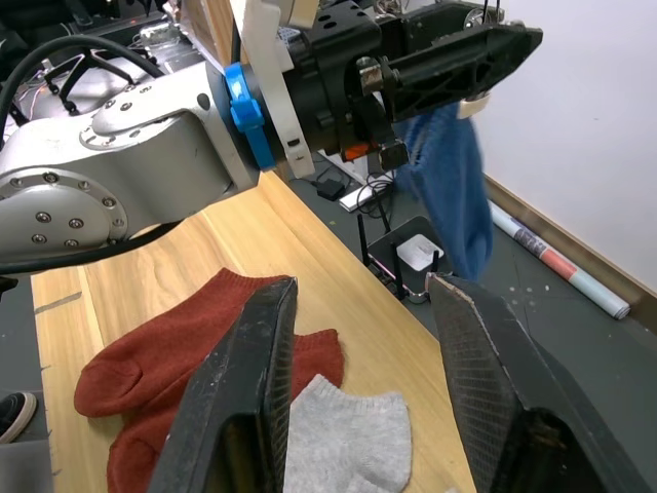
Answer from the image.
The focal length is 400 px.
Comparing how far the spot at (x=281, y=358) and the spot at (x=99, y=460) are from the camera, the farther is the spot at (x=99, y=460).
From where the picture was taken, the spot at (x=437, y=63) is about 17.2 cm away.
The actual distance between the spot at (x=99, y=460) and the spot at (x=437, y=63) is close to 34.4 cm.
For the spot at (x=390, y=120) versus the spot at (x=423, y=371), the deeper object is the spot at (x=423, y=371).
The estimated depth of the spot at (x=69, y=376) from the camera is 34.0 cm.
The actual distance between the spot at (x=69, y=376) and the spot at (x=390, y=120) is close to 34.4 cm.
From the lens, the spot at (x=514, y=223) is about 120.3 cm away.
